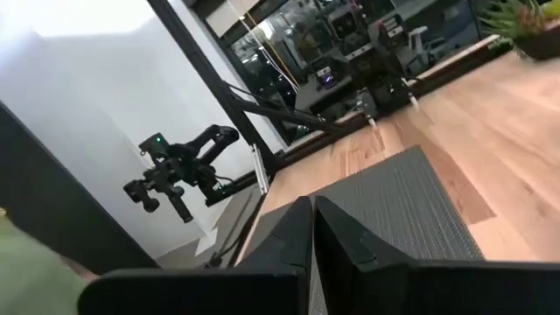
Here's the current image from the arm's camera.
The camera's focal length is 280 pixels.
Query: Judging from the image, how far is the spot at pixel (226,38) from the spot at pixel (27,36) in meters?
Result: 2.37 m
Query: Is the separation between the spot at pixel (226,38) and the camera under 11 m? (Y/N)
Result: Y
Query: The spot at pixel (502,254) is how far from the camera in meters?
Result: 0.25 m
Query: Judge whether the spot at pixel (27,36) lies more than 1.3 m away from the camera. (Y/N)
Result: Y
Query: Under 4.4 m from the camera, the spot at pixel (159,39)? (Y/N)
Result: Y
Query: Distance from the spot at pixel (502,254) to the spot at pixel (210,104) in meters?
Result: 3.55 m
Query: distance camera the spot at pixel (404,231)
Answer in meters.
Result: 0.35 m
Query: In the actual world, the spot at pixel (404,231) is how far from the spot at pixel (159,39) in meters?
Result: 3.63 m
